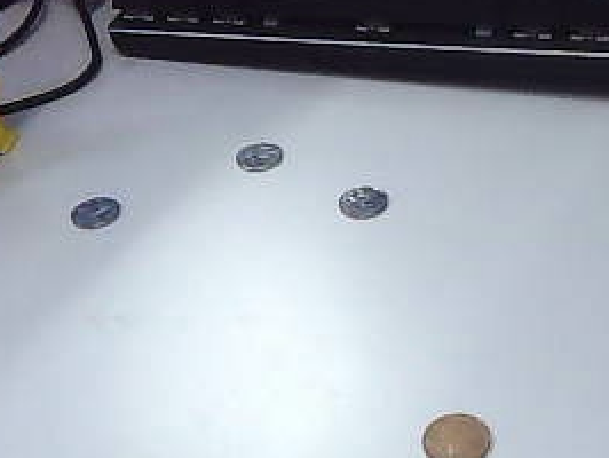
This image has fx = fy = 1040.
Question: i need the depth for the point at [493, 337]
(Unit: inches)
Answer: I'd estimate 13.0 inches.

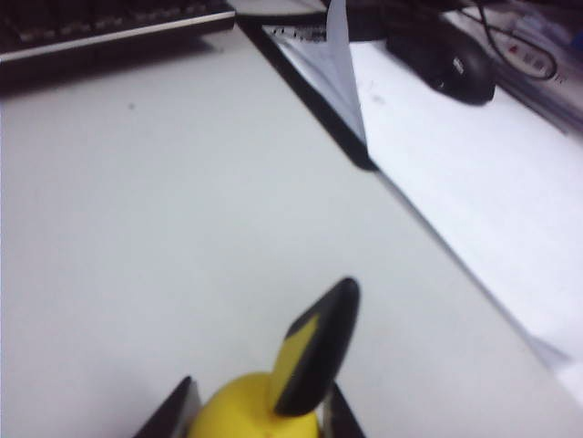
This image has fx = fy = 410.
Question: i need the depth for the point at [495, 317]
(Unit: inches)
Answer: I'd estimate 7.7 inches.

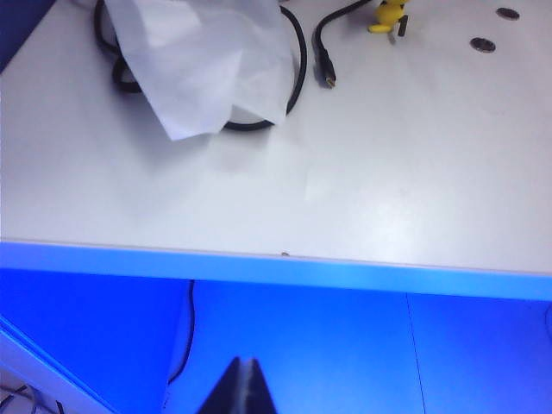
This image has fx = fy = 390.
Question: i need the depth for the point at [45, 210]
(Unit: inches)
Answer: I'd estimate 6.9 inches.

